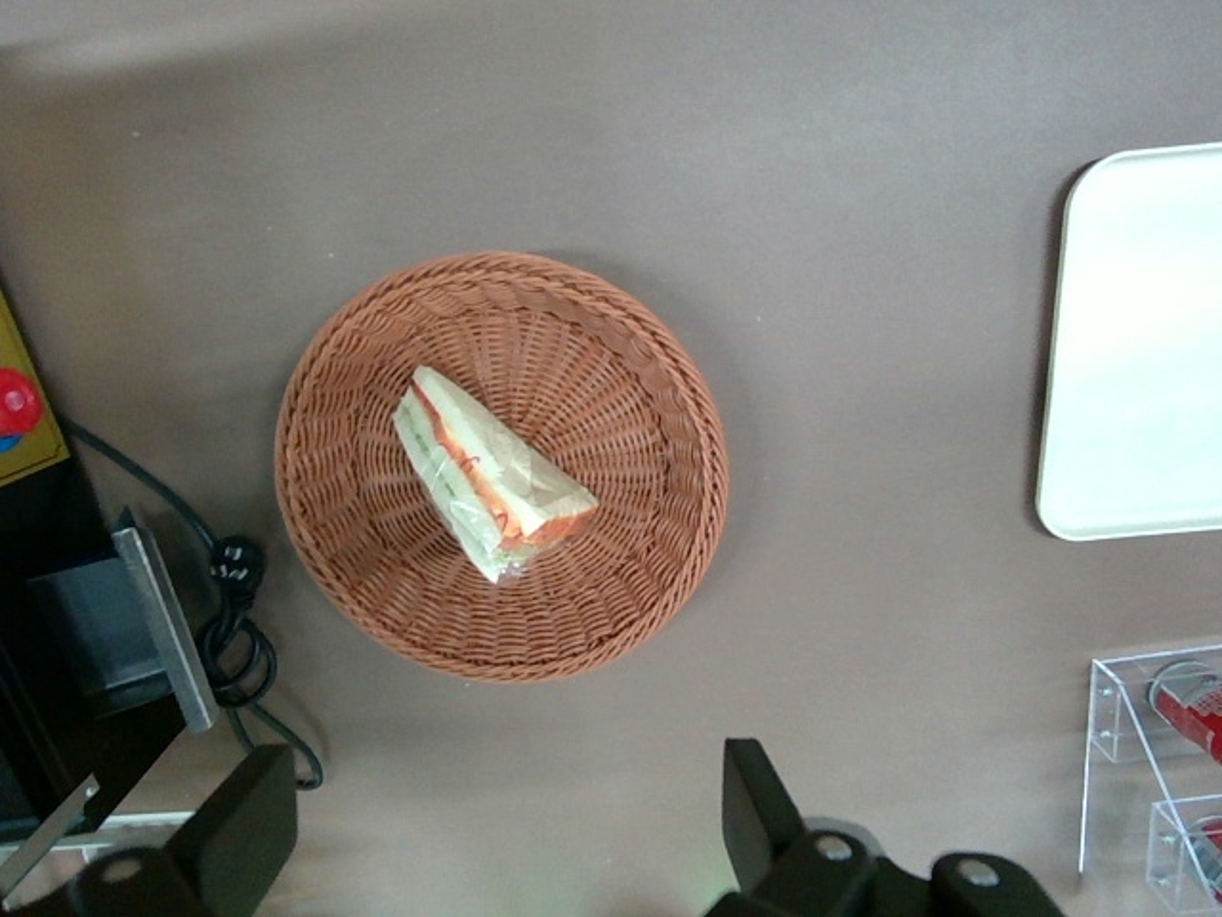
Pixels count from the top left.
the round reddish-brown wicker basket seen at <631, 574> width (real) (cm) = 29.1
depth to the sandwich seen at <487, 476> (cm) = 46.0
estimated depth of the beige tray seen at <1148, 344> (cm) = 50.4
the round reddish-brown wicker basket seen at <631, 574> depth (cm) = 53.3
